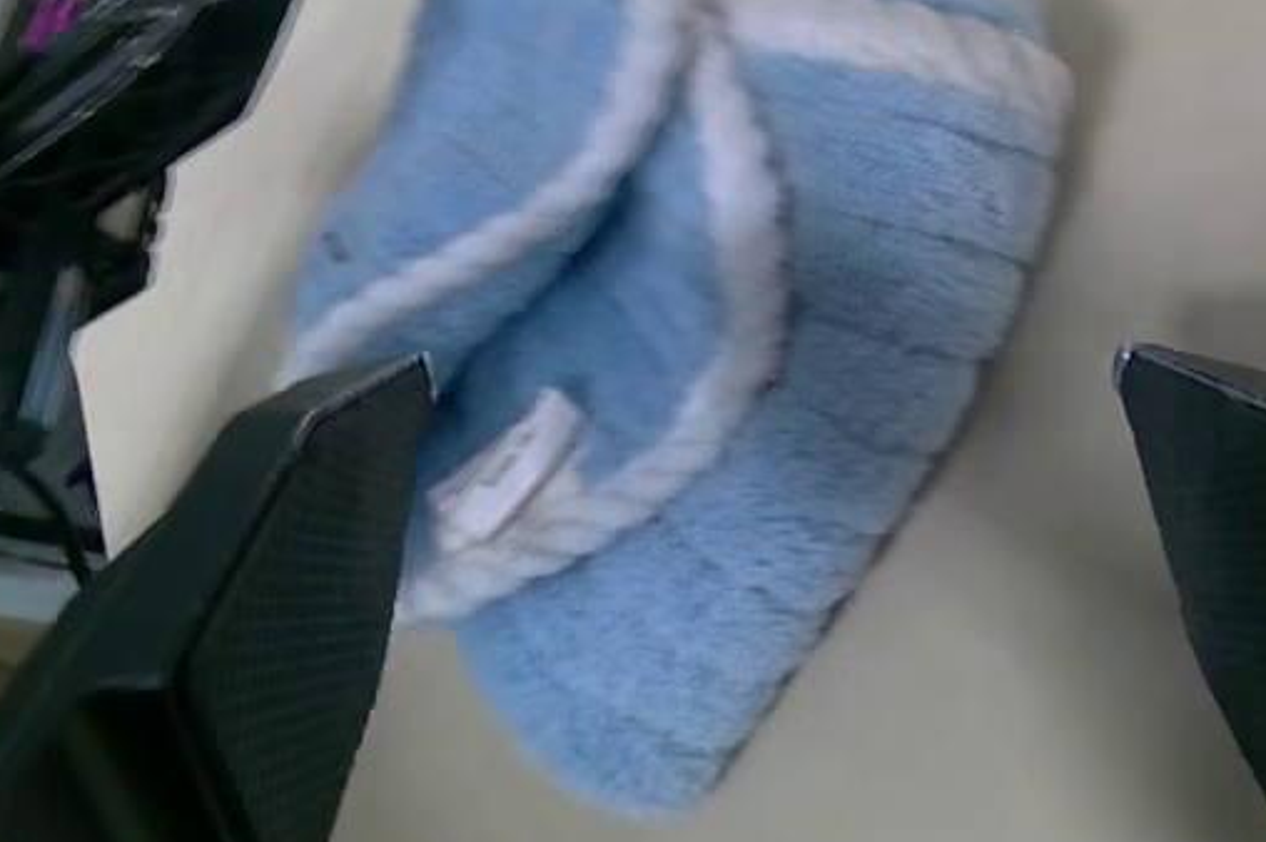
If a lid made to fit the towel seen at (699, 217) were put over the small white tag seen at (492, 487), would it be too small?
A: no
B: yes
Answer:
A: no
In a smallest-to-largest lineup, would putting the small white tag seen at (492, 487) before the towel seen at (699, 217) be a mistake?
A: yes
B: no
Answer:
B: no
